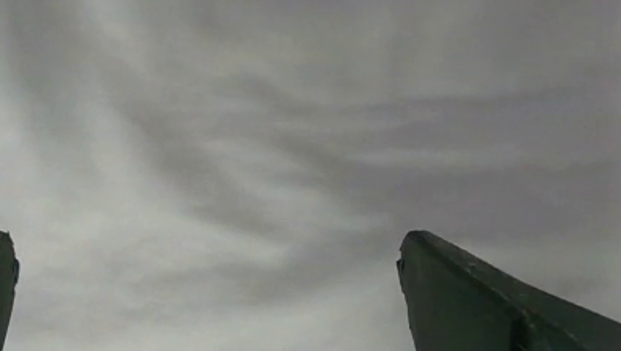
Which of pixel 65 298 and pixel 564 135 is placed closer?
pixel 564 135

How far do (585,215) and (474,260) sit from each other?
68mm

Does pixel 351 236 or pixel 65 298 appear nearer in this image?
pixel 351 236

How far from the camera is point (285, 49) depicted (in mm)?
163

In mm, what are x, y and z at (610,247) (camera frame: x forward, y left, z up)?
(184, -74, -18)

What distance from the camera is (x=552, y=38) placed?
6.20 inches

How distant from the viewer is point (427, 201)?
18.1 centimetres

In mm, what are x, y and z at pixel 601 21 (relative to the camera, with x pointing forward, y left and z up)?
(154, -61, 33)

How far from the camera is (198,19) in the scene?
0.16 metres

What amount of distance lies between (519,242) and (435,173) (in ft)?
0.10

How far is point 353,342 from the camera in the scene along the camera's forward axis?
0.685 ft

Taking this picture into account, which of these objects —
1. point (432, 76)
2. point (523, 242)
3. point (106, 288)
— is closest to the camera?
point (432, 76)

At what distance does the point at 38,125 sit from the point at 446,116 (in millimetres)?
107

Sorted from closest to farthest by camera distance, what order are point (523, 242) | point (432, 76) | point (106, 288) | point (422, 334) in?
point (422, 334) < point (432, 76) < point (523, 242) < point (106, 288)

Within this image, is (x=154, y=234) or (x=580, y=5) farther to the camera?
(x=154, y=234)

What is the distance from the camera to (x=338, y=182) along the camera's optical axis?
18.1 centimetres

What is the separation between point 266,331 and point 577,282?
0.09 m

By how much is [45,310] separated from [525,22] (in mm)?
166

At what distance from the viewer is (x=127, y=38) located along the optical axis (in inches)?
6.49

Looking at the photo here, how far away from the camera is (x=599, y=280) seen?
0.620ft

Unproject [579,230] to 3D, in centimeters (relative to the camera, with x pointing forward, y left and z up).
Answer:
(18.1, -6.6, -1.3)

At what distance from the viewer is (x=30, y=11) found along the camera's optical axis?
0.535ft

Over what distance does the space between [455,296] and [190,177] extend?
8.8 centimetres
